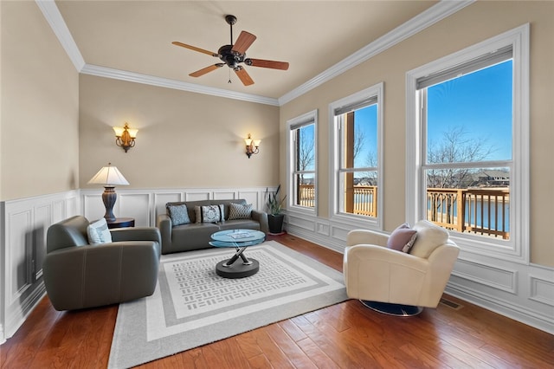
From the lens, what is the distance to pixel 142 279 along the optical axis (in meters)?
2.47

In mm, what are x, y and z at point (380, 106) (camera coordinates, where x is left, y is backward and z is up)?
(-1439, -3510, 1090)

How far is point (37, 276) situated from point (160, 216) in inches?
70.4

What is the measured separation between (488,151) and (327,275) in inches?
87.0

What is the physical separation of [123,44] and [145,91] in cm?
125

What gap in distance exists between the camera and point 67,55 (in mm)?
3510

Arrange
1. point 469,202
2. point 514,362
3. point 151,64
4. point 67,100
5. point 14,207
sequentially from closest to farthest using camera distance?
point 514,362, point 14,207, point 469,202, point 67,100, point 151,64

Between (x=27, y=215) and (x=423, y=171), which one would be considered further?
(x=423, y=171)

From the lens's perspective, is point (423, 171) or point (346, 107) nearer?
point (423, 171)

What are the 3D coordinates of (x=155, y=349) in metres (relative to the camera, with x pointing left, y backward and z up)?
(0.88, -1.82, -1.19)

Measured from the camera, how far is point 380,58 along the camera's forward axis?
11.5 feet

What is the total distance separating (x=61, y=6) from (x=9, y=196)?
2.15 meters

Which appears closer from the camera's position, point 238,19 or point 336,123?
point 238,19

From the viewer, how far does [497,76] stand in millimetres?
2484

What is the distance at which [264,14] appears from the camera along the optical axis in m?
2.88

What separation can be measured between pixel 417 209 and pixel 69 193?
4.77 meters

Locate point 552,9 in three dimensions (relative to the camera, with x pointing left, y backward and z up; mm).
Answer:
(-2221, -2033, 1405)

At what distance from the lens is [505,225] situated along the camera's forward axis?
2.46 m

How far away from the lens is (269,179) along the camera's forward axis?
19.9 feet

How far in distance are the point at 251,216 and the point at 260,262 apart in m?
1.50

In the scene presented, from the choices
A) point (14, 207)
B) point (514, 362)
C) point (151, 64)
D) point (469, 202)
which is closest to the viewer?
point (514, 362)

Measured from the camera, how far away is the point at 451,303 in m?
2.54

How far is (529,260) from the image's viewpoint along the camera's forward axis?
7.14ft
